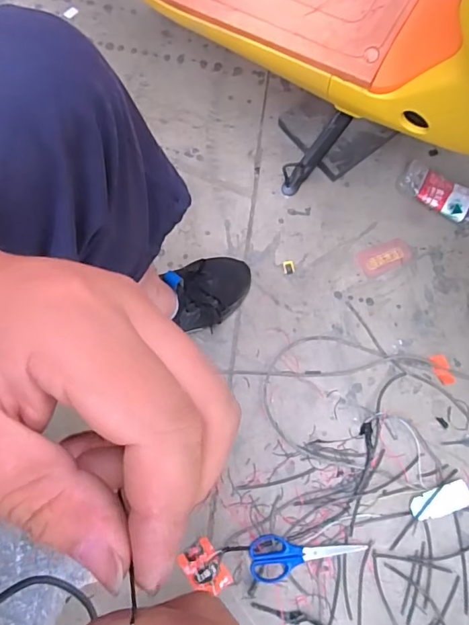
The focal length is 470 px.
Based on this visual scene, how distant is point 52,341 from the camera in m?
0.113

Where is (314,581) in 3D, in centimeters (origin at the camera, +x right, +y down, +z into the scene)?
(11.1, 37.6, 65.9)

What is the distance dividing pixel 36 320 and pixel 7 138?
16.9 cm

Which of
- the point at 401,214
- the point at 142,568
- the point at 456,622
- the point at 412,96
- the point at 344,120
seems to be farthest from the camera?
the point at 401,214

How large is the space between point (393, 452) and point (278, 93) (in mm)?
674

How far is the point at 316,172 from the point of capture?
0.857 meters

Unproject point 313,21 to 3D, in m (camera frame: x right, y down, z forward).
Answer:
(0.107, -0.393, 0.638)

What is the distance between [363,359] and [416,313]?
123 mm

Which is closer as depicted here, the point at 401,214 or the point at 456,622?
the point at 456,622

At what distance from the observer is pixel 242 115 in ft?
2.896

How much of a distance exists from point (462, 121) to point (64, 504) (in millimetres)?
616

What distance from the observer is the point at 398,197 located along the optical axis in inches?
33.37

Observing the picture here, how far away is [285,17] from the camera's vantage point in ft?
2.112

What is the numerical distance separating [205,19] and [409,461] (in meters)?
0.716

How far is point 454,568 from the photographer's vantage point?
671 millimetres

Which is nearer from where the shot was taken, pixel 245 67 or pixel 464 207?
pixel 464 207

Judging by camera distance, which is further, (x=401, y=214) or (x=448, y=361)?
(x=401, y=214)

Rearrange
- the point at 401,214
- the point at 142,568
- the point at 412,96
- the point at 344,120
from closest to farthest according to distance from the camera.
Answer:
the point at 142,568
the point at 412,96
the point at 344,120
the point at 401,214

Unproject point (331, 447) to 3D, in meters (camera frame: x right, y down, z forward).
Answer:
(0.147, 0.204, 0.715)

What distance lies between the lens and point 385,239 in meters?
0.822

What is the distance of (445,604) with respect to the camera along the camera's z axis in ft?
2.154

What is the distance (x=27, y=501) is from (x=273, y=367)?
0.642 meters

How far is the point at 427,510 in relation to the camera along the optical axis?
68.6cm
